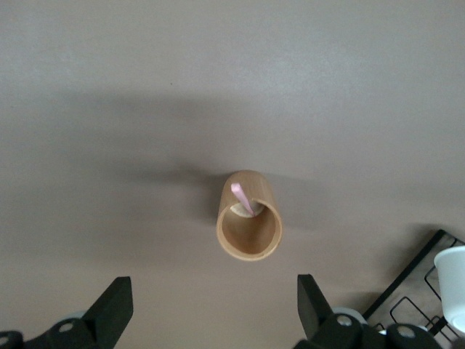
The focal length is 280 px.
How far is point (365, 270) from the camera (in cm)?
48.8
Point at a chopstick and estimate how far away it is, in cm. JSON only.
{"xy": [240, 195], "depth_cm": 32.8}
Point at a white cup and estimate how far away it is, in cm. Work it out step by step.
Pixel: (453, 284)
Edge pixels: (449, 248), (449, 323)
Apparent span = 323 - 248 = 75 px
True span ≈ 9.5 cm
Distance from the camera = focal length · true span / apparent span = 280 · 9.5 / 75 = 35.5 cm
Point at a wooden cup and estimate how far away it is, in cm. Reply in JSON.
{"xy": [249, 218], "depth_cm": 44.3}
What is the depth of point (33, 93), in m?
0.41
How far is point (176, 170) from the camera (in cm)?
44.3
